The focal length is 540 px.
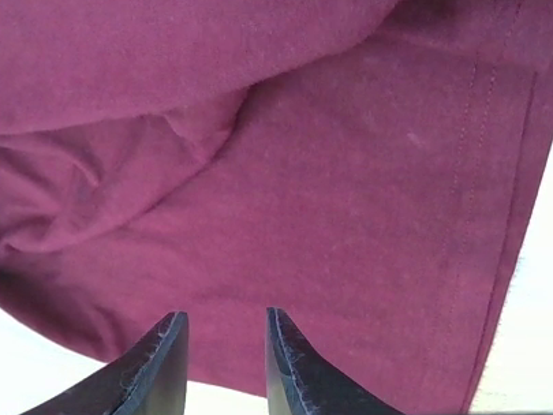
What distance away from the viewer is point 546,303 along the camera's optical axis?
0.225m

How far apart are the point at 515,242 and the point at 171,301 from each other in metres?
0.182

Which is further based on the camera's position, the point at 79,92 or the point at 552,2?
the point at 79,92

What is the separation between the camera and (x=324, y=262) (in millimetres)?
257

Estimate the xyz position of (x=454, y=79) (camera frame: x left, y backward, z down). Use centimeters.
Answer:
(-6.5, -20.6, -4.6)

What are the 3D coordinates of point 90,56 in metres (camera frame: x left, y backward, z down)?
(0.082, -0.237, -0.066)

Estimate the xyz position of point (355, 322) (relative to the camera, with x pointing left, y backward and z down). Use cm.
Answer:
(-3.9, -26.4, 5.7)

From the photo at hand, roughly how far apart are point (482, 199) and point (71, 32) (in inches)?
7.43

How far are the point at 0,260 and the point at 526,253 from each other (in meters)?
0.286

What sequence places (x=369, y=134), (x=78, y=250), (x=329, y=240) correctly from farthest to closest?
(x=78, y=250) > (x=329, y=240) > (x=369, y=134)

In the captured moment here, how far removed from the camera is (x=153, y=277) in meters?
0.304

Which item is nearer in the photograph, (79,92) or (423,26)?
(423,26)

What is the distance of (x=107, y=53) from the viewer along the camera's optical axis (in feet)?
0.764

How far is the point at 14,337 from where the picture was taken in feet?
1.265

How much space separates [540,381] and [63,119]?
0.246m

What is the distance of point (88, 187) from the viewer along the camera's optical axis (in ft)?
0.967

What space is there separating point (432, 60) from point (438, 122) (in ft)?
0.075

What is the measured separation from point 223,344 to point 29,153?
0.153 meters

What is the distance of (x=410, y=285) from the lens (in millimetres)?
245

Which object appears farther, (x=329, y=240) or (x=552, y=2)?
(x=329, y=240)

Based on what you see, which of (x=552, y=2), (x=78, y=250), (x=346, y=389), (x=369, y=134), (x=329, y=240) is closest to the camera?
(x=346, y=389)

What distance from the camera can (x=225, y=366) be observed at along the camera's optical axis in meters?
0.311

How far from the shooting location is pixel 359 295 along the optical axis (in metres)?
0.257
